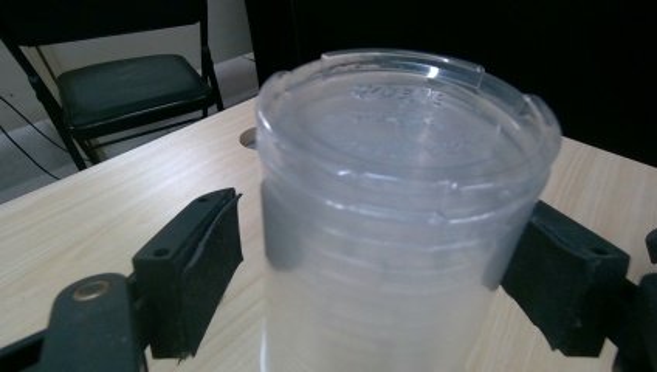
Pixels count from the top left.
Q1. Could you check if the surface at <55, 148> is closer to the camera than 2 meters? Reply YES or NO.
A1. YES.

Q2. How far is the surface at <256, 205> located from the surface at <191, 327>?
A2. 0.236 meters.

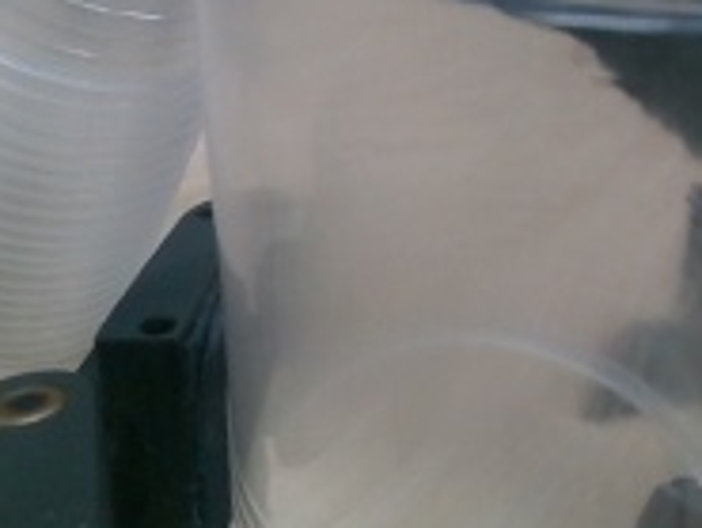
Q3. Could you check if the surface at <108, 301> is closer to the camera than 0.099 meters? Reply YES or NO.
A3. NO.

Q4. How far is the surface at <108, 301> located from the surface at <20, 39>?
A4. 0.087 meters.

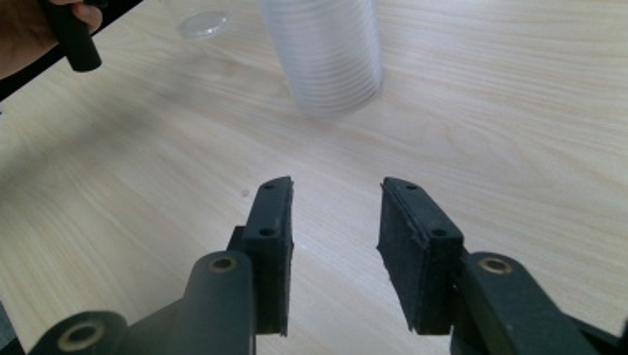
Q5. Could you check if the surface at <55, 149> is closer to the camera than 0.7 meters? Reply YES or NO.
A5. YES.

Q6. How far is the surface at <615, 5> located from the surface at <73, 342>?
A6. 0.342 meters.

